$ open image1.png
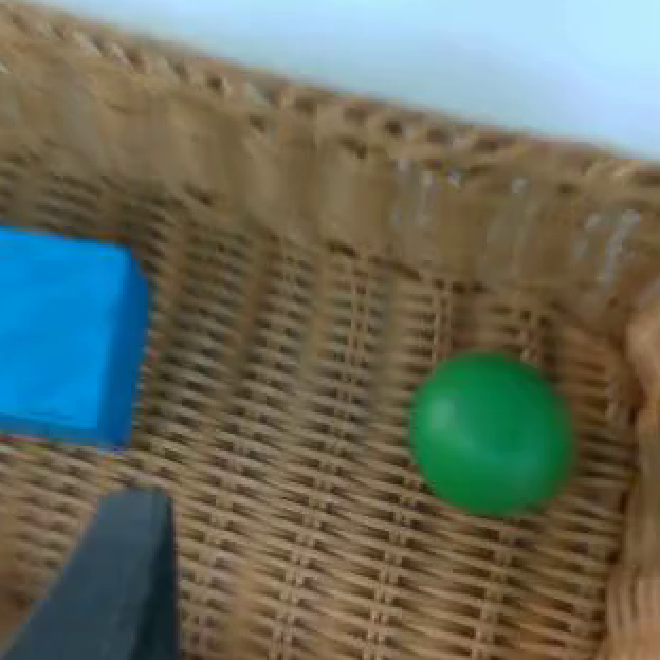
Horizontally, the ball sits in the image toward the right.
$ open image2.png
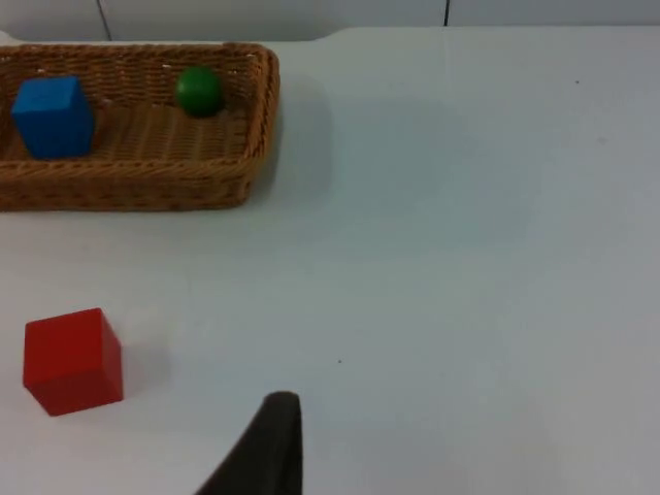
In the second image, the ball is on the left.
